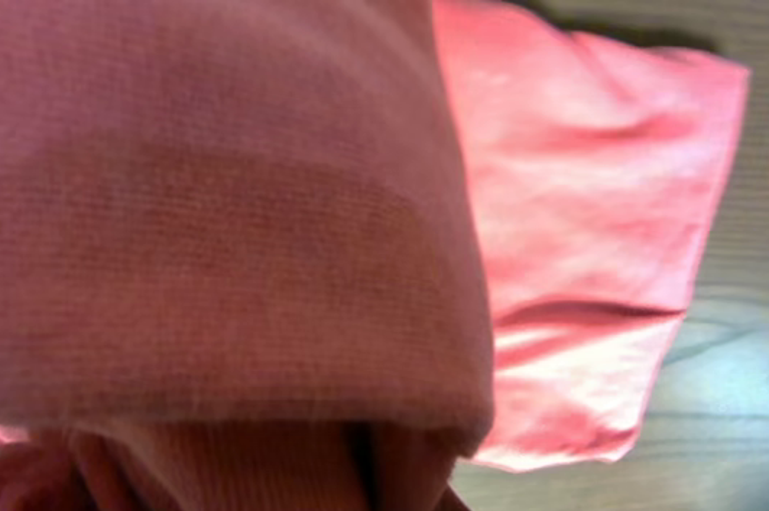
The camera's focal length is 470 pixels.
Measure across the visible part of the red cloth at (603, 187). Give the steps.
Real size ≈ 19.5 cm
Edges: (590, 34), (627, 450)
Size in pixels = sqrt((627 - 590)^2 + (450 - 34)^2) = 418 px
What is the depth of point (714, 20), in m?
0.204
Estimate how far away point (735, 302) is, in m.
0.262
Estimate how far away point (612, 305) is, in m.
0.212
